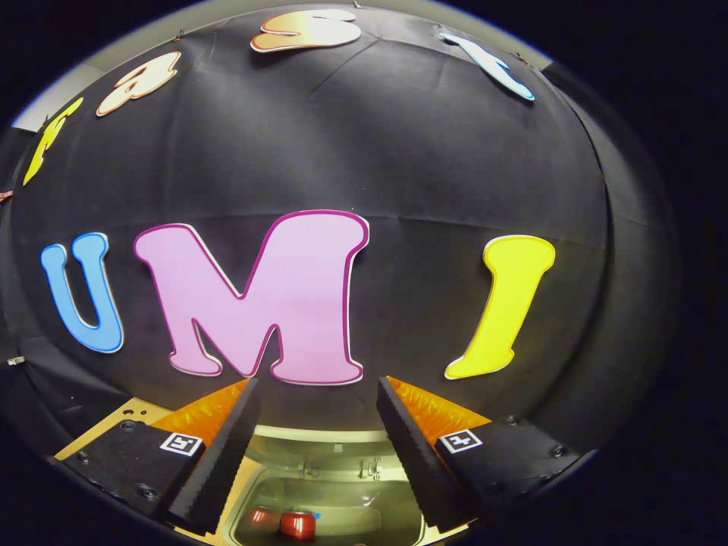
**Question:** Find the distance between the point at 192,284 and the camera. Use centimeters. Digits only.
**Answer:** 27.5

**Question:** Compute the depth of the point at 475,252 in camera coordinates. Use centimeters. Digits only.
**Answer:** 30.9

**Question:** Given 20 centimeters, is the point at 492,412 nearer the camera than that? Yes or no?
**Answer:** No

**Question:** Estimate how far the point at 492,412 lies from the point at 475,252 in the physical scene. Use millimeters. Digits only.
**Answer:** 518

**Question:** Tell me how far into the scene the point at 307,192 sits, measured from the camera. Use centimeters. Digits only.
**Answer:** 26.7

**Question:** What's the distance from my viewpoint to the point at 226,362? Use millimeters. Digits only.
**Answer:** 324

